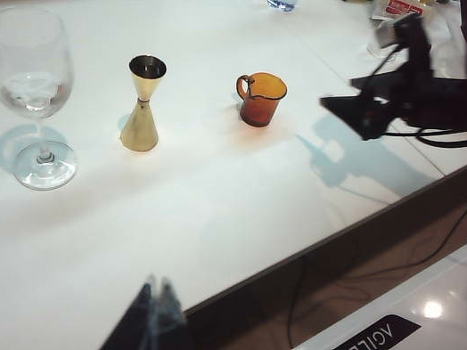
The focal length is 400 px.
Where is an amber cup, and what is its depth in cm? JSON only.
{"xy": [264, 93], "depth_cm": 57.8}
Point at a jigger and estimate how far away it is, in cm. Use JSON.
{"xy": [139, 135], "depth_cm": 53.2}
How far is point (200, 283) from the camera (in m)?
0.437
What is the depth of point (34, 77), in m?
0.360
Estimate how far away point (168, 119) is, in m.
0.590
